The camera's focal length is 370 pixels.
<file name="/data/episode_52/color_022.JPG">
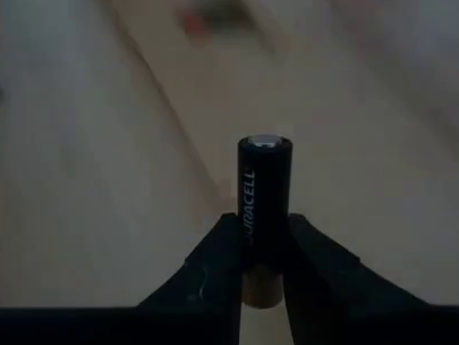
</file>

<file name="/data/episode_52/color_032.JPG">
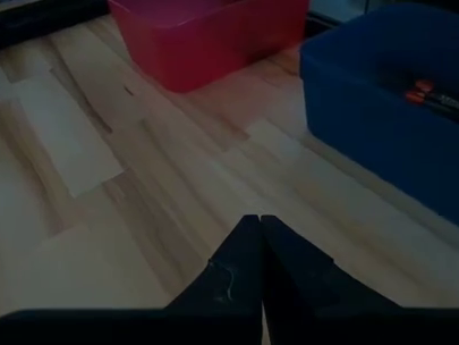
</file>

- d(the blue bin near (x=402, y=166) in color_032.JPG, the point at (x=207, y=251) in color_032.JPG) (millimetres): 130
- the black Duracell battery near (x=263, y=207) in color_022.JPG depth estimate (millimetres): 93
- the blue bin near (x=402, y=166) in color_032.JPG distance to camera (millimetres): 227
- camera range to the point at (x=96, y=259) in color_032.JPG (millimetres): 220
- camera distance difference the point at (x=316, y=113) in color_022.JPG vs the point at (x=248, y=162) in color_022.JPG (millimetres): 114
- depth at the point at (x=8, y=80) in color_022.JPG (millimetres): 258
